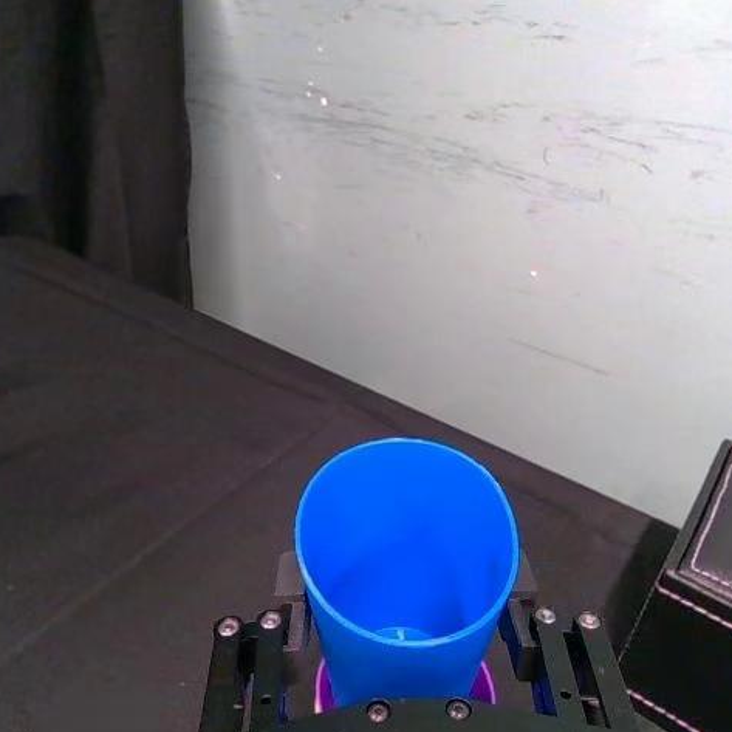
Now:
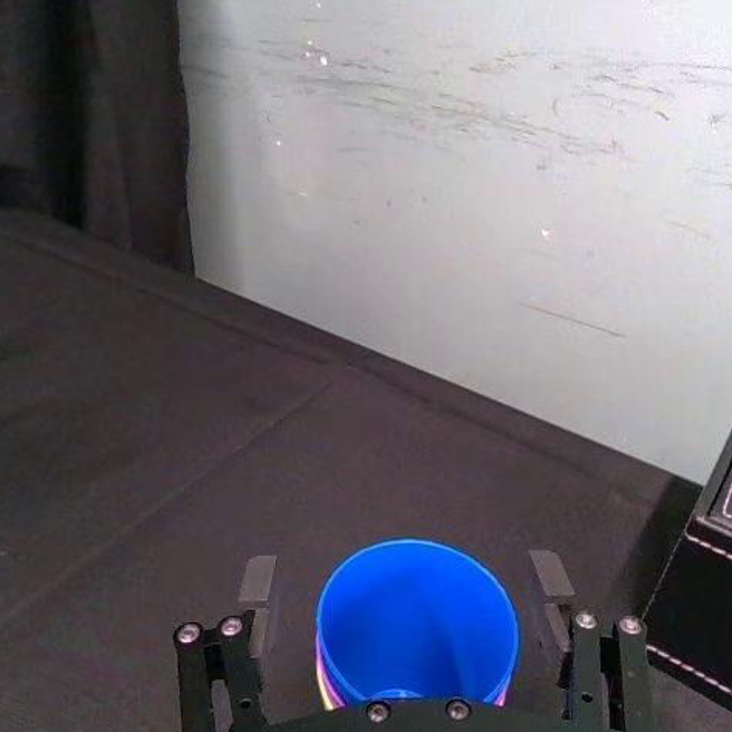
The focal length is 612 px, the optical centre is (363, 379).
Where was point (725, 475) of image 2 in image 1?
[695, 529]
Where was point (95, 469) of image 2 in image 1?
[98, 505]
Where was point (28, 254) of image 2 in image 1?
[32, 283]
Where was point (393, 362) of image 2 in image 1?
[387, 401]
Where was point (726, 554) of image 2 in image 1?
[694, 606]
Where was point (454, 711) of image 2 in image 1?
on the gripper
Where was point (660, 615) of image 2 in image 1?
[635, 660]
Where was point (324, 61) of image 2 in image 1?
[324, 101]
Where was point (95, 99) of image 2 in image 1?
[100, 131]
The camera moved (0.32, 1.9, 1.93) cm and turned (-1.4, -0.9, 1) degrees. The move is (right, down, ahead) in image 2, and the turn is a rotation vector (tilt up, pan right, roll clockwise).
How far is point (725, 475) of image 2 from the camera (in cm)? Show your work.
Same point in image 1: (695, 529)
Lens distortion: small
With the camera's turn undone = (695, 529) rotated by (1.4, 0.9, -1) degrees = (708, 509)
Shift in y = 509 - 475 = 34 px
Pixels from centre = 509 - 379 = 130 px
Depth = (focal length · move down - pixels from centre · move ahead) / shift = (612 · 1.9 - 130 · 1.93) / 34 = (1162.8 - 250.9) / 34 = 911.9 / 34 = 26.8 cm
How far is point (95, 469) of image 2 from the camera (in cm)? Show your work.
Same point in image 1: (98, 505)
Lens distortion: small
With the camera's turn undone = (98, 505) rotated by (1.4, 0.9, -1) degrees = (113, 493)
Shift in y = 493 - 469 = 24 px
Pixels from centre = 493 - 379 = 114 px
Depth = (focal length · move down - pixels from centre · move ahead) / shift = (612 · 1.9 - 114 · 1.93) / 24 = (1162.8 - 220.02) / 24 = 942.78 / 24 = 39.3 cm
